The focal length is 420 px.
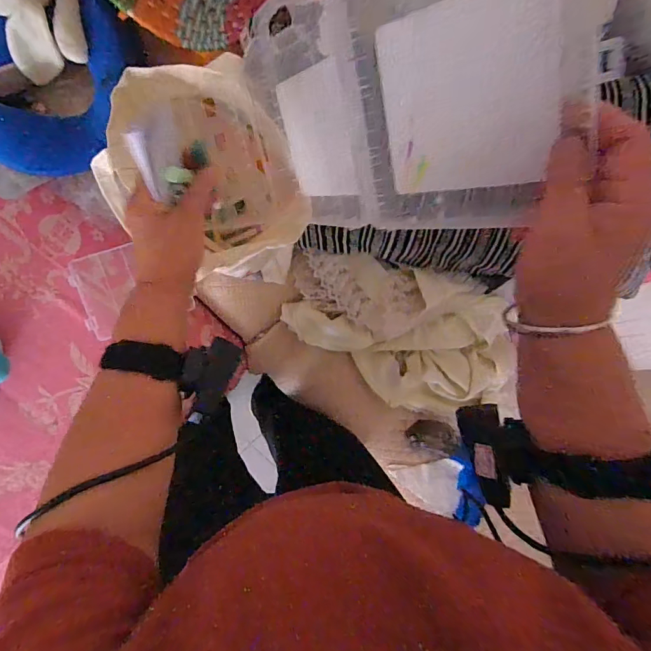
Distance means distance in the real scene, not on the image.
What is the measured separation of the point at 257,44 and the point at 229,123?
0.092 meters

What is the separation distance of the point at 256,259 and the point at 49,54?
0.421 meters

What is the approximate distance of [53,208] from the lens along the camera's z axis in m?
0.648

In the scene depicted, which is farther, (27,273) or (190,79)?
(27,273)

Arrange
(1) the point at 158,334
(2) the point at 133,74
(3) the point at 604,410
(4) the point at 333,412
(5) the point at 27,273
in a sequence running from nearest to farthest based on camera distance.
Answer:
(3) the point at 604,410, (1) the point at 158,334, (2) the point at 133,74, (5) the point at 27,273, (4) the point at 333,412

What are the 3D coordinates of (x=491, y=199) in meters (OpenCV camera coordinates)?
(0.113, -0.088, 0.304)

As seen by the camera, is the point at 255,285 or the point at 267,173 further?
the point at 255,285

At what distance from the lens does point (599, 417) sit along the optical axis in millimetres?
299

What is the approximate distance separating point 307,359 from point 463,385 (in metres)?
0.298

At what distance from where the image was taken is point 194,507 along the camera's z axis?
2.560 ft

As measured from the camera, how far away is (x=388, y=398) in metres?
0.827

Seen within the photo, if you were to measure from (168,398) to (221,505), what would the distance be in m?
0.576

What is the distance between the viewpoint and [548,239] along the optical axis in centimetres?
27.8

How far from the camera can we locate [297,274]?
0.782m

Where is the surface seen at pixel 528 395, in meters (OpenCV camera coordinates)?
(0.143, 0.050, 0.325)

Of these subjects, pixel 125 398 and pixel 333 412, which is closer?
pixel 125 398

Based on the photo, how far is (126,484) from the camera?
11.32 inches

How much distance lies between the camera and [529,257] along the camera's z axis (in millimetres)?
289

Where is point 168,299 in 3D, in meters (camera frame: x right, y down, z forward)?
(-0.136, -0.022, 0.341)

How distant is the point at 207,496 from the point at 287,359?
0.306 meters

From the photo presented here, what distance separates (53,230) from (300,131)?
50.3cm

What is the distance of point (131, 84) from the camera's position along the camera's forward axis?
41.4 centimetres

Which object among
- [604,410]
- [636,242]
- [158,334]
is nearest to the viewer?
[636,242]
